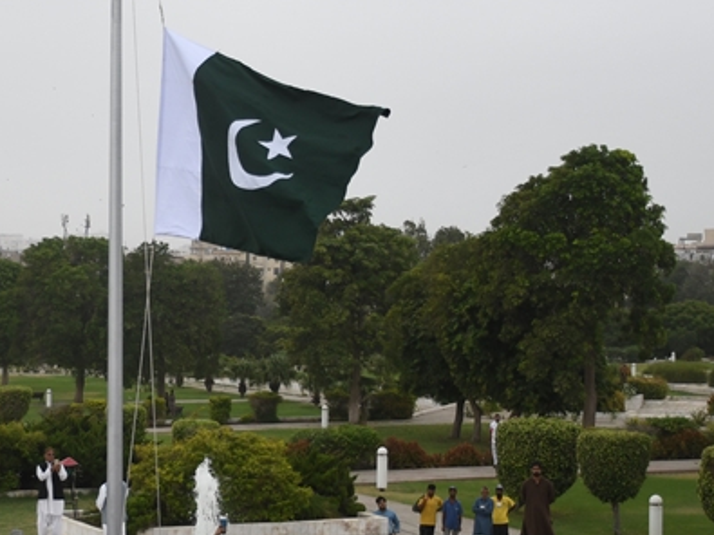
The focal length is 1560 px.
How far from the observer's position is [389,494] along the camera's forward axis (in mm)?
30027

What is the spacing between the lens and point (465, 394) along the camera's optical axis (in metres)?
39.9

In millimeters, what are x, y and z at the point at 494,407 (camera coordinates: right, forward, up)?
(3486, 40722, -3611)

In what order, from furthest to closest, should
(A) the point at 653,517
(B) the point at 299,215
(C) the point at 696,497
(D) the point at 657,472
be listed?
(D) the point at 657,472
(C) the point at 696,497
(A) the point at 653,517
(B) the point at 299,215

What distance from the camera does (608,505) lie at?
28.1 metres

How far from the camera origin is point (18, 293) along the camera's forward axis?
2113 inches

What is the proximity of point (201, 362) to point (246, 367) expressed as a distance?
759 centimetres

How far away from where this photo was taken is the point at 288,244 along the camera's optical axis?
1121cm

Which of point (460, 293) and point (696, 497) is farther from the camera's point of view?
point (460, 293)

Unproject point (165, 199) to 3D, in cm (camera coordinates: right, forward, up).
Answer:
(-136, 1102, 48)

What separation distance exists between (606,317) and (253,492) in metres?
17.1

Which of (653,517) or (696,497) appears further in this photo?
(696,497)

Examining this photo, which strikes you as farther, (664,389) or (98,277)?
(664,389)

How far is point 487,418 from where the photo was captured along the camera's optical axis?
52.8 meters

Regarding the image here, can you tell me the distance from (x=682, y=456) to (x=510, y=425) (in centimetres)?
1399

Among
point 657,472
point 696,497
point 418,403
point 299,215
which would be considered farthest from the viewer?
point 418,403

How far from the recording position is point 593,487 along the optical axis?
24.6m

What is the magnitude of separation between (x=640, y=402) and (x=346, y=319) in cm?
1850

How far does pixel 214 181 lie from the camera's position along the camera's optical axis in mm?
11242

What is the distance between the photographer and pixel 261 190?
11.4 m

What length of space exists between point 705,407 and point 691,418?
9.59 meters

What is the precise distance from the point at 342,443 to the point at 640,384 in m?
34.9

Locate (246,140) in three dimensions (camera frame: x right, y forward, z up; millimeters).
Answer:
(-799, 11310, 921)
